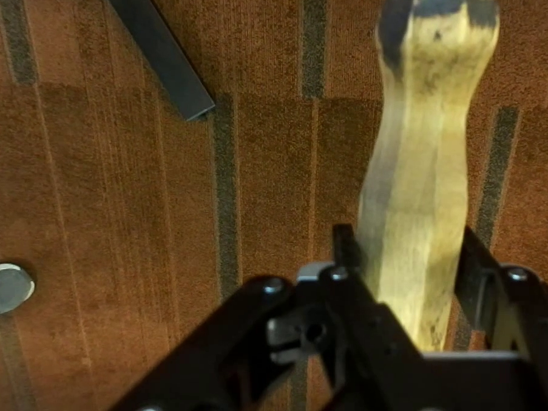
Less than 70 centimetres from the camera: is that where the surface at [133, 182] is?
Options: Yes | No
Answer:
No
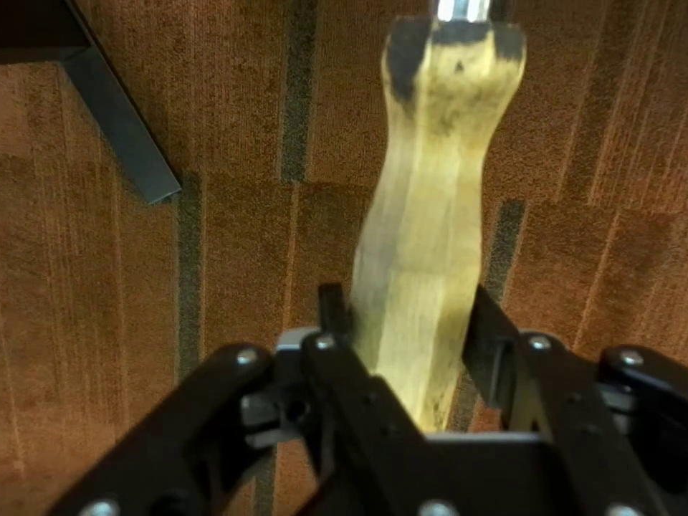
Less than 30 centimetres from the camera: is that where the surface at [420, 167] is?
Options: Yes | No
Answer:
Yes
